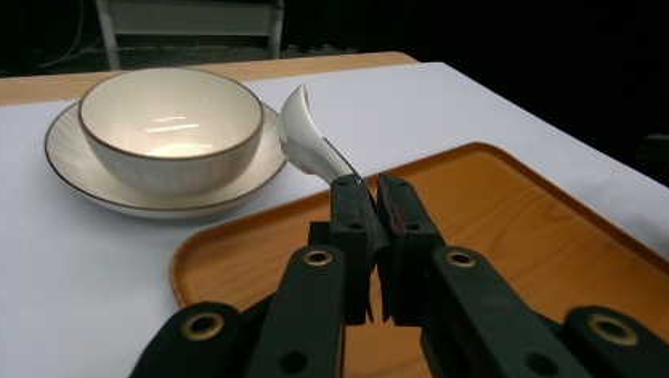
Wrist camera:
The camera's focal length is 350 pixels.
What depth would a depth sensor at the camera report for the orange wooden tray near (x=507, y=212)?
34.3 centimeters.

Please determine how far apart the spot at pixel (x=486, y=209) and the spot at pixel (x=95, y=69) are.
180.9 centimeters.

which one closer to camera, the white ceramic spoon or the spot at pixel (x=39, y=125)?
The white ceramic spoon.

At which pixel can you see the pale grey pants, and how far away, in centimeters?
Not in the image.

